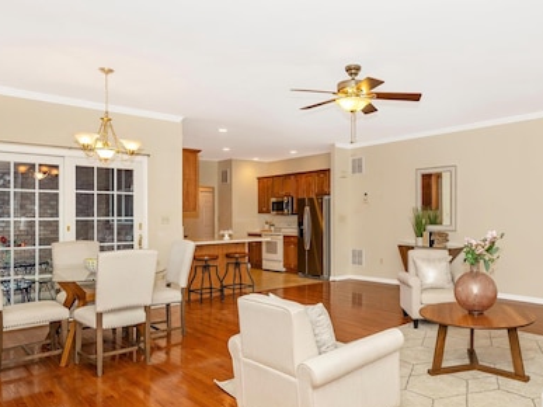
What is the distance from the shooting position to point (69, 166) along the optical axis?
6037mm

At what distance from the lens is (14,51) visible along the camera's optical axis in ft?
14.4

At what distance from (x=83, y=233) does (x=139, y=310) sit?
2.26 metres

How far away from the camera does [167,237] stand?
21.7 ft

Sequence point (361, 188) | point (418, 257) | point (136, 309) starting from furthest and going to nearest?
point (361, 188) → point (418, 257) → point (136, 309)

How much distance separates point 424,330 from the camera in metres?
4.71

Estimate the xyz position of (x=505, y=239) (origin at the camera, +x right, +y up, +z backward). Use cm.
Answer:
(368, -55, -636)

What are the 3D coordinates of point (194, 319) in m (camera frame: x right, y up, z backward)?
(-0.96, -1.51, -5.78)

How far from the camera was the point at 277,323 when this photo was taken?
91.9 inches

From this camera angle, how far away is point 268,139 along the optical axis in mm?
8679

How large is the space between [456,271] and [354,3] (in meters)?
3.77

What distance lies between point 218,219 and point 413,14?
9263 mm

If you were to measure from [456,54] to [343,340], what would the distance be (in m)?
3.08

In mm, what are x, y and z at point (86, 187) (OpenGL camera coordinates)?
(-2340, 182, -6144)

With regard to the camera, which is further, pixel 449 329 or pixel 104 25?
pixel 449 329

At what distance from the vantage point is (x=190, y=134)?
829cm

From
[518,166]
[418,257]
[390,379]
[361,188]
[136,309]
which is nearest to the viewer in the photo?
[390,379]

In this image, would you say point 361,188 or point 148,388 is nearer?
point 148,388

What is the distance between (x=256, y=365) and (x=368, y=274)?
6.41 meters

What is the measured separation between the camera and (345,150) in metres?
9.02

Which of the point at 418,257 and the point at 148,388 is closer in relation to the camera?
the point at 148,388

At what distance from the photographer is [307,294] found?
7318 mm

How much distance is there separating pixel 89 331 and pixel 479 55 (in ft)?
16.9
